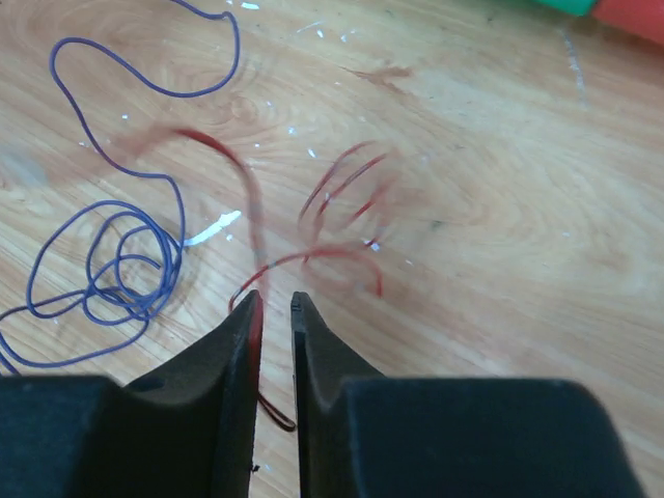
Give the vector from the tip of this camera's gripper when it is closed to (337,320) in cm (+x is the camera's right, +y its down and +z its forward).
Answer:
(2.0, 0.9, 3.0)

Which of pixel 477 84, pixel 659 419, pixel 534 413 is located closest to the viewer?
pixel 534 413

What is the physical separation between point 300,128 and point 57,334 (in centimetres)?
14.7

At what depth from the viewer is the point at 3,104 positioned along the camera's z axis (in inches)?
8.70

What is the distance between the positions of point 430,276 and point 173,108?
0.138 m

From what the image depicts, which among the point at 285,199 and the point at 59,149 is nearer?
the point at 285,199

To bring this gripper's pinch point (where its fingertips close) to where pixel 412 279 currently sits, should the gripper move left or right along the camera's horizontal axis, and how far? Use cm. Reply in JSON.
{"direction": "right", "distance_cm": 4.9}

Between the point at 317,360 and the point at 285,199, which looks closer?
the point at 317,360

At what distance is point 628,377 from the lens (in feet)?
0.523

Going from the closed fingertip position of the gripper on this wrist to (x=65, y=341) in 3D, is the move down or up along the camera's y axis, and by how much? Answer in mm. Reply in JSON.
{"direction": "down", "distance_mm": 24}

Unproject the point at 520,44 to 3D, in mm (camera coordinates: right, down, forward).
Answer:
(74, -81, 180)

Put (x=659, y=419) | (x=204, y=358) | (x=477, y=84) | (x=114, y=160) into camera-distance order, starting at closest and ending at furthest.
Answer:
1. (x=204, y=358)
2. (x=659, y=419)
3. (x=477, y=84)
4. (x=114, y=160)

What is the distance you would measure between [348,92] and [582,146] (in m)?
0.092

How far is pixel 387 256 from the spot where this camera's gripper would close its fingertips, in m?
0.052

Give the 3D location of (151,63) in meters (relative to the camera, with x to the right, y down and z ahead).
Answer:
(-0.087, -0.090, 0.208)

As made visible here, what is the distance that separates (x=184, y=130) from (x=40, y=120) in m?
0.083

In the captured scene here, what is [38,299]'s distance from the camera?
20.2 centimetres

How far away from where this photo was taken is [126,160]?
0.204 meters

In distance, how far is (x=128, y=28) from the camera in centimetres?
21.3

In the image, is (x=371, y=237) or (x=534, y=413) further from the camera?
(x=371, y=237)

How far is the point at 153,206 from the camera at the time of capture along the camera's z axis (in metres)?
0.198

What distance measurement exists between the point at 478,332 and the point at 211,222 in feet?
0.385

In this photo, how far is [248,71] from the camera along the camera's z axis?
0.199 metres

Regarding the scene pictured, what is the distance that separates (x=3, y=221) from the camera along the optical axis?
0.211m

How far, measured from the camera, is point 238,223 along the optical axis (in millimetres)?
190

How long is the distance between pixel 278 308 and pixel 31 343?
123 millimetres

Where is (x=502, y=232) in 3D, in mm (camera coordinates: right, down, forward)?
(64, -6, 172)
